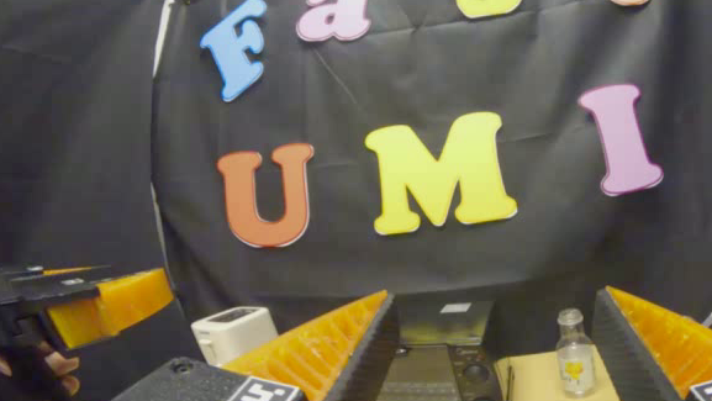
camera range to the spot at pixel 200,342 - 0.836m
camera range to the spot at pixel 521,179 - 0.874m
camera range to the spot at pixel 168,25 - 1.241m
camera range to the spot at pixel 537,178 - 0.856m
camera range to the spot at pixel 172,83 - 1.258m
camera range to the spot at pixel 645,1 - 0.727m
